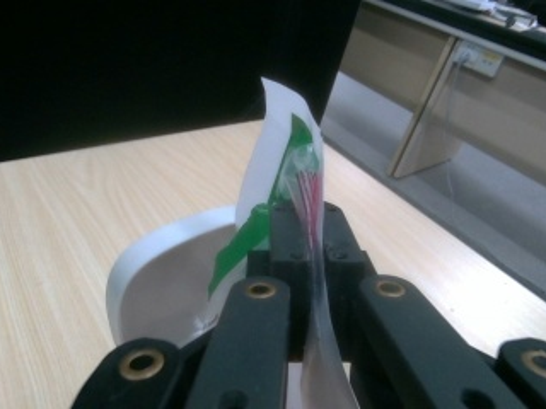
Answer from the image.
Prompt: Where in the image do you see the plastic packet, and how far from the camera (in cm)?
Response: 287,183, 11.2 cm

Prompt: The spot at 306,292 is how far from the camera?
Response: 8.0 cm

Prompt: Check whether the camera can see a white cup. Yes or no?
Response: yes

